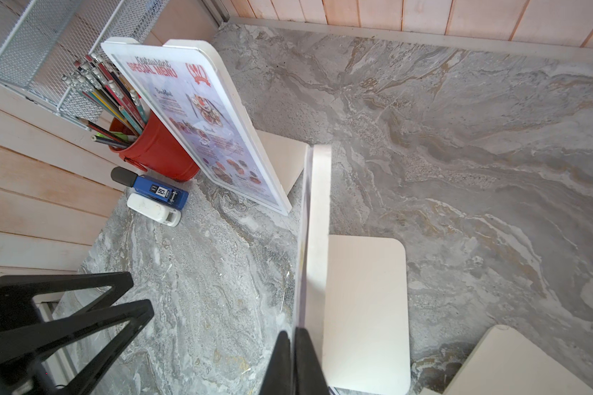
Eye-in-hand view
The Dim Sum Inn menu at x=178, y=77 is located 0.22m from the end effector's fingertips.
